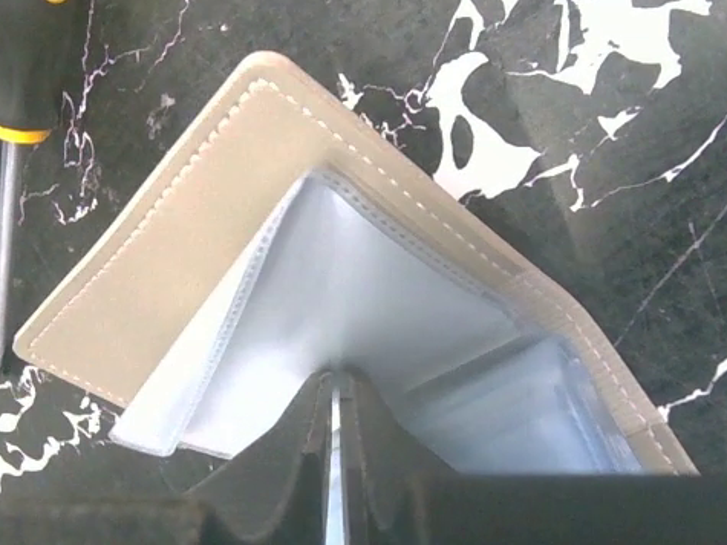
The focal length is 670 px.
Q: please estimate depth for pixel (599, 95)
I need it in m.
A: The depth is 0.120m.
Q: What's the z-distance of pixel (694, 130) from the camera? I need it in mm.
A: 114mm from the camera.
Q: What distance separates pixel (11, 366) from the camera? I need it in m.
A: About 0.232m from the camera.
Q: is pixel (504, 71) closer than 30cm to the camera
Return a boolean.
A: true
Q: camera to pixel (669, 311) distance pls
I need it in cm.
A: It's roughly 12.2cm from the lens.
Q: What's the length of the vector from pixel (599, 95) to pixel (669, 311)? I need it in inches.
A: ~1.6in
